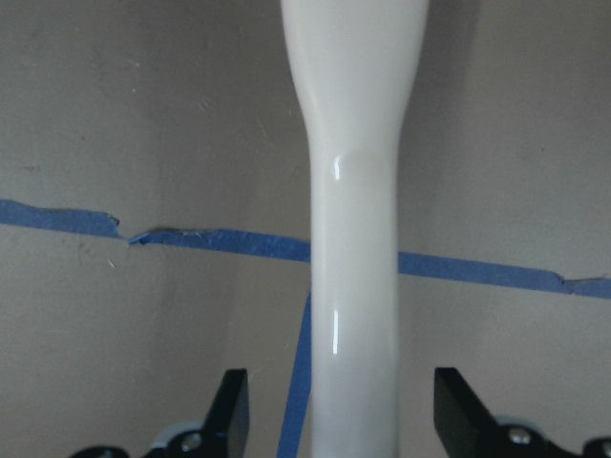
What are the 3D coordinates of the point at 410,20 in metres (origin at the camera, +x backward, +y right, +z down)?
(-0.115, 0.026, -0.054)

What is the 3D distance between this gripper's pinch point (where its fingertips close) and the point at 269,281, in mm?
53

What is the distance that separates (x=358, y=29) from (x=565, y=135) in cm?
11.4

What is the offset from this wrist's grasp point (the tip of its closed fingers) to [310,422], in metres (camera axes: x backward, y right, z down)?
(-0.051, -0.011, 0.034)

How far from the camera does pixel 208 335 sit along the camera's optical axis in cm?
19.2

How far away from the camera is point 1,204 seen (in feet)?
0.550

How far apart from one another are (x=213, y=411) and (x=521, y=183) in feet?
0.478

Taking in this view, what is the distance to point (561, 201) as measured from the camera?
7.29 inches

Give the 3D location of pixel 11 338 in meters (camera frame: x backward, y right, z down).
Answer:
(-0.185, -0.126, 0.048)

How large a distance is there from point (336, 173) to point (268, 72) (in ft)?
0.214

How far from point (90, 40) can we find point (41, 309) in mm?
109

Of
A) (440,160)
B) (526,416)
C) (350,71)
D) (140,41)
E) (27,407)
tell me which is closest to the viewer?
(350,71)

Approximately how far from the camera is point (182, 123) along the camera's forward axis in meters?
0.164

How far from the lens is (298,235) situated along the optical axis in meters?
0.181

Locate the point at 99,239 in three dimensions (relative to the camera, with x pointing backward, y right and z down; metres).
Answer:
(-0.175, -0.084, 0.005)

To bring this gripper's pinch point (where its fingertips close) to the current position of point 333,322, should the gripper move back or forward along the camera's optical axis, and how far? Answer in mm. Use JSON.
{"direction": "back", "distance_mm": 40}

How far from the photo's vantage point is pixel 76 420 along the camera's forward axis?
0.201 metres

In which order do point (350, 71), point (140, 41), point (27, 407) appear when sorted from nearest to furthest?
point (350, 71), point (140, 41), point (27, 407)

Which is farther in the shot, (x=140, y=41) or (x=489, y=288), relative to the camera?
(x=489, y=288)

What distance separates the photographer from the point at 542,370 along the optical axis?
21.2cm

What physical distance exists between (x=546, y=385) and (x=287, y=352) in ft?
0.420

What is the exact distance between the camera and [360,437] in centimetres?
12.2

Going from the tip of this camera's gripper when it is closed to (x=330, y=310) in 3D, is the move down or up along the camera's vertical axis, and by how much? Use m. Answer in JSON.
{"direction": "up", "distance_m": 0.037}

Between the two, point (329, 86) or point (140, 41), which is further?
point (140, 41)

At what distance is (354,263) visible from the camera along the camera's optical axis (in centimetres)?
11.9

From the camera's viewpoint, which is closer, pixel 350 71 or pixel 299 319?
pixel 350 71
